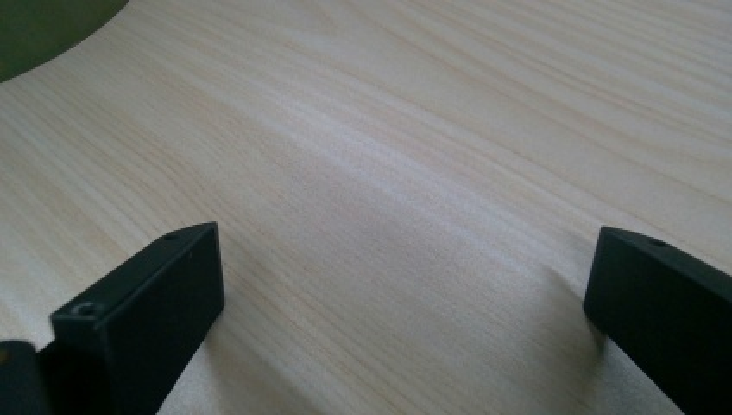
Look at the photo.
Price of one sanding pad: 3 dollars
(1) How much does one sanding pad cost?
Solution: One sanding pad costs 3 dollars.
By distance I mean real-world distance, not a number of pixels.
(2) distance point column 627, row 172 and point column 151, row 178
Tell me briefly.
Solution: Close to 14.9 centimeters.
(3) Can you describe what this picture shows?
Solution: Two black gripper fingers are held open over a pale wood-grain surface, with part of a green object in the top left corner.
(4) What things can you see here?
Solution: Two black gripper fingers, a wood-grain surface, part of a green object
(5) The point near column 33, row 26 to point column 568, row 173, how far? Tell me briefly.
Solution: Roughly 18.9 centimeters.
